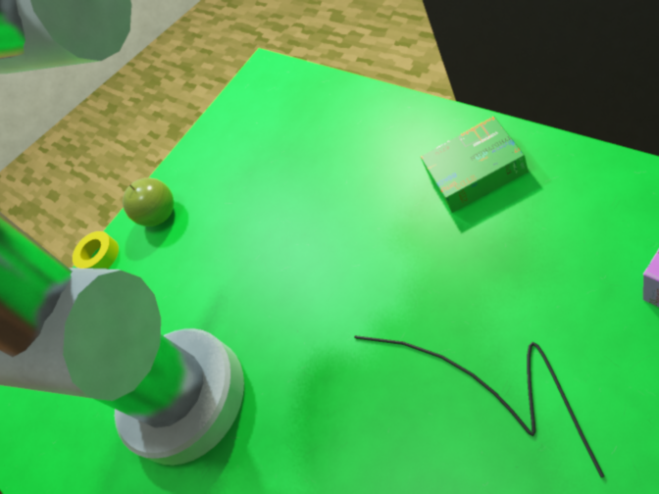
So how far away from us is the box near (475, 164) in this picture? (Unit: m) 0.660 meters
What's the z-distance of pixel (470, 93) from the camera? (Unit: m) 1.382 meters
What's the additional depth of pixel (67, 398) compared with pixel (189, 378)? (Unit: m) 0.126 meters
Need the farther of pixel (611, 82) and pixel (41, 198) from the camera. pixel (41, 198)
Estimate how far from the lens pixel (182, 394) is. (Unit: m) 0.619 meters
